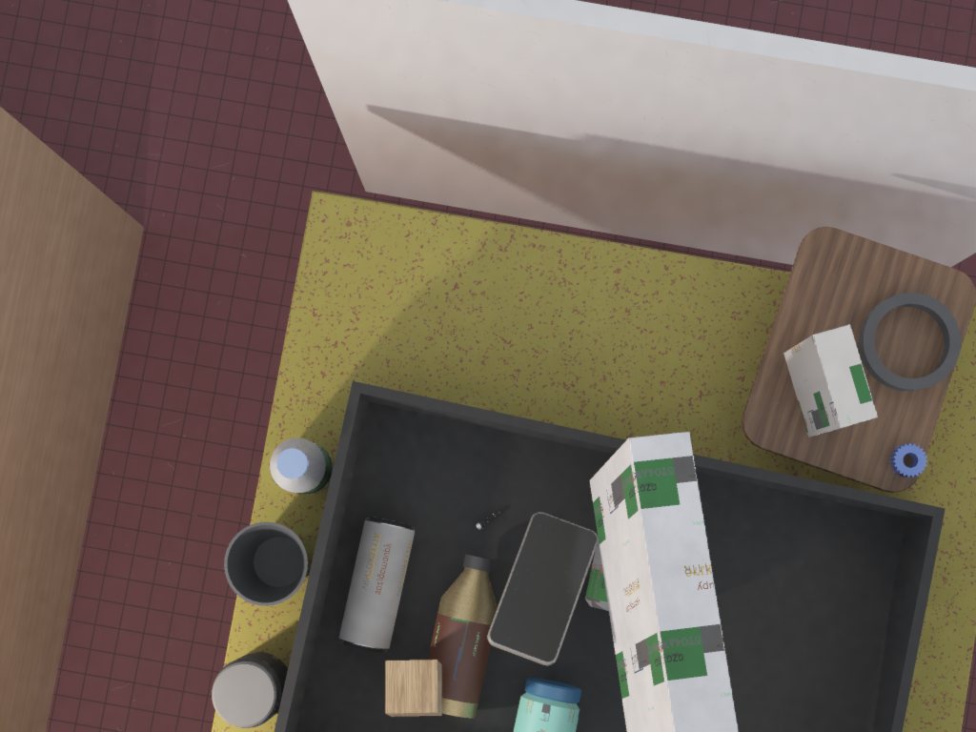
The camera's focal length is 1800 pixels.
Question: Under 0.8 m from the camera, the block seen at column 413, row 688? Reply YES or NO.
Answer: NO

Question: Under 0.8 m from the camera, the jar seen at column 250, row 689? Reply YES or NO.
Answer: NO

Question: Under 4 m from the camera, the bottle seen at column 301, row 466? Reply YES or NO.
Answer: YES

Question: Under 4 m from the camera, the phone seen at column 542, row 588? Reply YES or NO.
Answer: YES

